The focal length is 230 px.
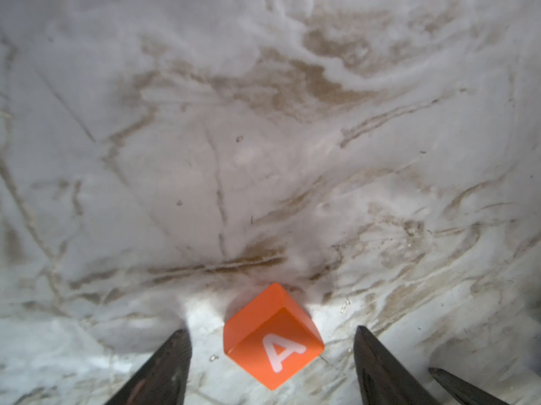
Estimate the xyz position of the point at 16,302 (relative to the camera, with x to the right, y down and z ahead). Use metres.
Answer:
(-0.087, 0.032, 0.077)

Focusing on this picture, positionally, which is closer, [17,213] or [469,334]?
[17,213]

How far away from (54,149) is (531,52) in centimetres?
16.9

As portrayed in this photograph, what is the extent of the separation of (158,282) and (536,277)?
0.197 metres

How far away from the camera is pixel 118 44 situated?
0.065m

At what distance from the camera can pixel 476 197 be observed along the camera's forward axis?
10.3 cm

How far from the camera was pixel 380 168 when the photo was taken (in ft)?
0.296

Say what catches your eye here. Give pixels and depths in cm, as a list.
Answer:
- marble floor (265,140): 7.9 cm
- block (273,338): 8.4 cm

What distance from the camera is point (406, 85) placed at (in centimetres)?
8.3

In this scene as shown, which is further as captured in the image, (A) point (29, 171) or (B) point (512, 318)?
(B) point (512, 318)

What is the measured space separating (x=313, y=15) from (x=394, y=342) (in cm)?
14.3

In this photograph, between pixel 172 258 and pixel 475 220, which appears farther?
pixel 475 220

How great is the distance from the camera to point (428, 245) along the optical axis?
0.346 ft

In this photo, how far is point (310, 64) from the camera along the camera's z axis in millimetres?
75

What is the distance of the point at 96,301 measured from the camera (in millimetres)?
82

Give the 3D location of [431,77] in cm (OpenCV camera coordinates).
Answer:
(5.8, -4.2, 8.4)

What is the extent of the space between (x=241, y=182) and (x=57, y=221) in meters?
0.060

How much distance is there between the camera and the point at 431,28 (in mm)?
79
